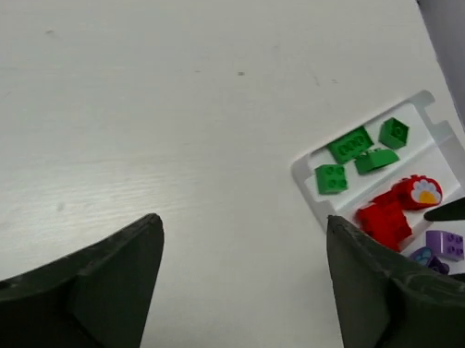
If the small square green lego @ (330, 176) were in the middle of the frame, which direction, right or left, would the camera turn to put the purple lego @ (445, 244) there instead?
Right
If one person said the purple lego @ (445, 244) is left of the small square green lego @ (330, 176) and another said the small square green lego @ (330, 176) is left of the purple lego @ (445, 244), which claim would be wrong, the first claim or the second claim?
The first claim
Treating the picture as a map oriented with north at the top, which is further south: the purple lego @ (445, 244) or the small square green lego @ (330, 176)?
The purple lego
